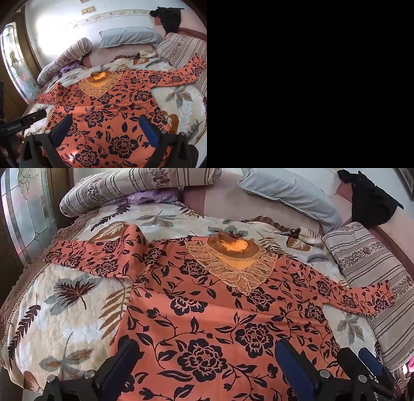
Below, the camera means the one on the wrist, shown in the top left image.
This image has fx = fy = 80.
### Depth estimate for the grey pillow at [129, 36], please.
The depth is 52.5 centimetres.

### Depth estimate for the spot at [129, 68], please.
The depth is 52.9 centimetres.

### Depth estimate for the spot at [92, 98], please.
The depth is 37.8 centimetres.

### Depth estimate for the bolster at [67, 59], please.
The depth is 62.2 centimetres.

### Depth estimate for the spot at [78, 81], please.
The depth is 53.7 centimetres.

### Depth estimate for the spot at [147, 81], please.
The depth is 36.1 centimetres.

